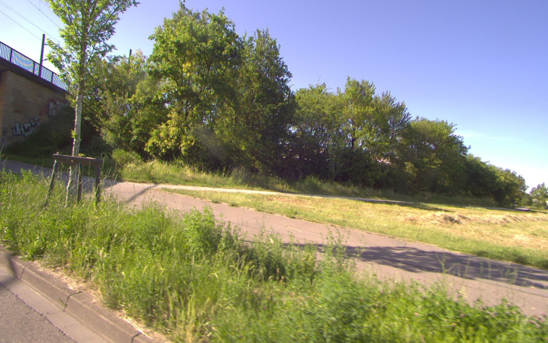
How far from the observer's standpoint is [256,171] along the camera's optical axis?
24.5 m

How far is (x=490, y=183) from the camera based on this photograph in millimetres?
47077

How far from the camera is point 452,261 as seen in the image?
593 centimetres

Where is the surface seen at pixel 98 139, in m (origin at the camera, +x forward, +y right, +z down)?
(19.56, -11.20, -1.95)

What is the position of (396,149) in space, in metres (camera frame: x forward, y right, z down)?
(32.89, 13.22, -2.27)

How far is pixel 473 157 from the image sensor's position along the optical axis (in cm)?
5147

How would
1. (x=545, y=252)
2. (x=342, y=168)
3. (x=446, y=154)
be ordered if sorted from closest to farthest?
(x=545, y=252) < (x=342, y=168) < (x=446, y=154)

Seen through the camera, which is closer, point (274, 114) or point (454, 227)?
point (454, 227)

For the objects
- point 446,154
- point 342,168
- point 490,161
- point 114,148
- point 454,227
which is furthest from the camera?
point 490,161

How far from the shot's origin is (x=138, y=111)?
22817 mm

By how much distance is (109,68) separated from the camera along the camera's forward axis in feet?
19.0

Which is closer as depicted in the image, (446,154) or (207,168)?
(207,168)

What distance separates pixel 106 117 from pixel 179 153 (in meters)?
6.78

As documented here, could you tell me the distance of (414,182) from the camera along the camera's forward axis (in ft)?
107

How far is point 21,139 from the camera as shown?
2200 centimetres

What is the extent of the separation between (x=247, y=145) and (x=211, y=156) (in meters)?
3.84

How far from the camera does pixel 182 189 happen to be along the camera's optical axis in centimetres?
1210

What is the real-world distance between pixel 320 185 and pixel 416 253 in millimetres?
16765

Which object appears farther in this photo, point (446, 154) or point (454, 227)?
point (446, 154)

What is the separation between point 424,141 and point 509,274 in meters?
38.6

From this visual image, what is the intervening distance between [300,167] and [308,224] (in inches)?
697

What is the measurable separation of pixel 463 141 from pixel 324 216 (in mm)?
42025

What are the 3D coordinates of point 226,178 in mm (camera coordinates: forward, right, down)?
(17821, -2774, 399)
